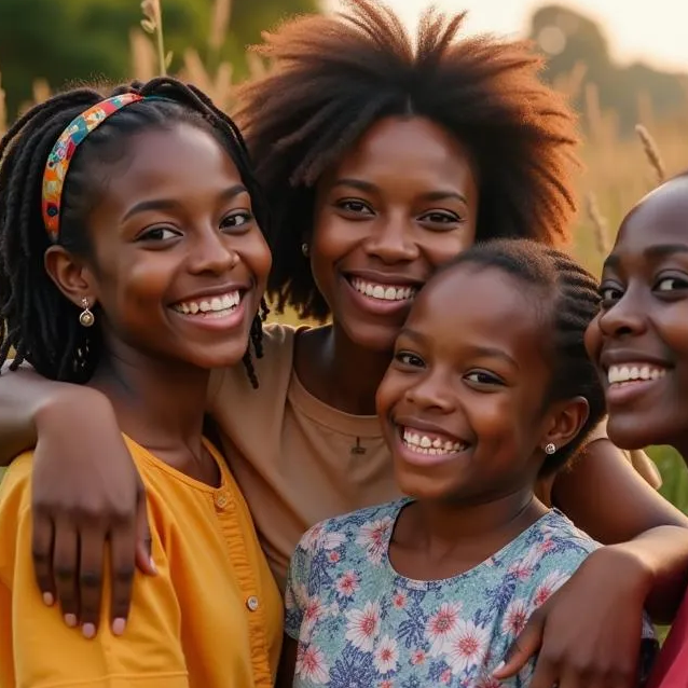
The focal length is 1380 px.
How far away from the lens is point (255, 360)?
278cm

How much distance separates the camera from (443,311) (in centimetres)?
230

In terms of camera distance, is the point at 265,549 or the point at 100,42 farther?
the point at 100,42

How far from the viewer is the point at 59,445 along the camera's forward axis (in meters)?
2.09

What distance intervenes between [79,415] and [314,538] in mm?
521

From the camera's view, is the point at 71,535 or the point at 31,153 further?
the point at 31,153

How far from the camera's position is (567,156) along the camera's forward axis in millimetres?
2902

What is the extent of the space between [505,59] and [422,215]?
0.42 meters

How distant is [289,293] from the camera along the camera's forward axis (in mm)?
3111

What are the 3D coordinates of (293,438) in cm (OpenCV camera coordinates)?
(-10, 18, 270)

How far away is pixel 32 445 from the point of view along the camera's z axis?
2.25m

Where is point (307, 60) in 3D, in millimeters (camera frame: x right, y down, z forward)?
(-74, -584, 2862)

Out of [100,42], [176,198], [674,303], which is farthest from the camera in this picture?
[100,42]

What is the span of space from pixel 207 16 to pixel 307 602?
23.8 metres

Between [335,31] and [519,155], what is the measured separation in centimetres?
46

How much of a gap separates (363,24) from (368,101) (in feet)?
0.80

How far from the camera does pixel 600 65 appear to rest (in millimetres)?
59989

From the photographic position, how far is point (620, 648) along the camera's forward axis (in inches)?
78.6

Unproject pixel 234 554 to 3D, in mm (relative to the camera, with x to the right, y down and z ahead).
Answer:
(-186, 360, 2368)

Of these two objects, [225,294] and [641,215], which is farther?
[225,294]

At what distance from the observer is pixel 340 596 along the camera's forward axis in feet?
7.65

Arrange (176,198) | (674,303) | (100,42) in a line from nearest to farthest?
1. (674,303)
2. (176,198)
3. (100,42)

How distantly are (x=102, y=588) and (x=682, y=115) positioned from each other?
617 centimetres
